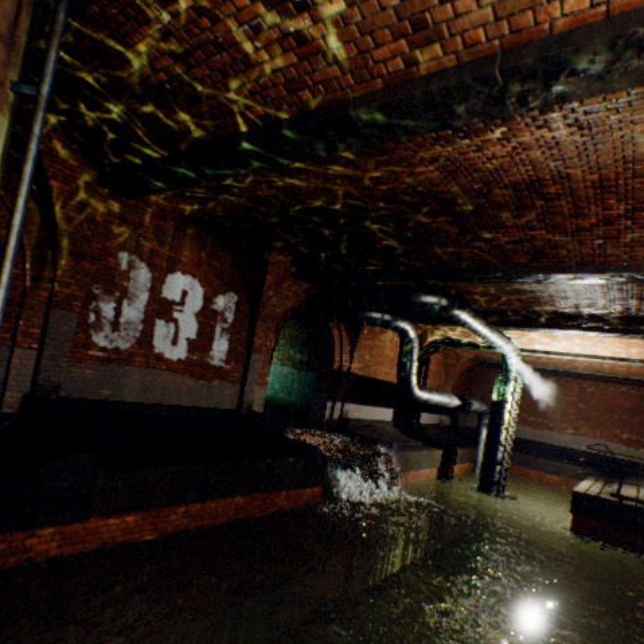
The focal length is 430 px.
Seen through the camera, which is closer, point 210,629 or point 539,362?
point 210,629

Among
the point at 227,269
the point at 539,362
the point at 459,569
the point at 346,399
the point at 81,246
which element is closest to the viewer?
the point at 81,246

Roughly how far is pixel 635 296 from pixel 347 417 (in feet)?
29.5

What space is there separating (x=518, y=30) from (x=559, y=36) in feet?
0.90

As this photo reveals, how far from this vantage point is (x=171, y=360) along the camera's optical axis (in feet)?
30.9

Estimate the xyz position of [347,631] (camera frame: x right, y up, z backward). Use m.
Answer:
(0.67, -8.35, -10.97)

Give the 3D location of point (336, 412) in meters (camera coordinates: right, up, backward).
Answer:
(0.47, -3.20, -14.87)

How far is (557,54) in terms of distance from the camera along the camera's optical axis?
3190 millimetres

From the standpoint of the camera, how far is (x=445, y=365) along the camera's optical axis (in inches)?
909

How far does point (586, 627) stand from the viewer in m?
12.0

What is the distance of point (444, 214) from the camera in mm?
7070

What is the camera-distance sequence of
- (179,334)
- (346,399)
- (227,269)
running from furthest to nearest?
1. (346,399)
2. (227,269)
3. (179,334)

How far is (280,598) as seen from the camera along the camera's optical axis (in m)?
9.50

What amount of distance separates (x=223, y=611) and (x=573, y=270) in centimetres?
898

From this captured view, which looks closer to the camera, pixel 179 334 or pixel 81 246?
pixel 81 246

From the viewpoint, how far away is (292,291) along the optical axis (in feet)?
37.6

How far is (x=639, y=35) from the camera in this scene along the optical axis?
2.97 metres

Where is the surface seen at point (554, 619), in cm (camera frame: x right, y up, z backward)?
(733, -946, -1339)

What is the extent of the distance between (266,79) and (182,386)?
7.16m

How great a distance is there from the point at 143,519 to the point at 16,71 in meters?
6.03

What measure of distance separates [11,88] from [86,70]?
1.63 metres

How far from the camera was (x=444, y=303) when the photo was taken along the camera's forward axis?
1095cm

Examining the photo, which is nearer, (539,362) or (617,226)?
(617,226)
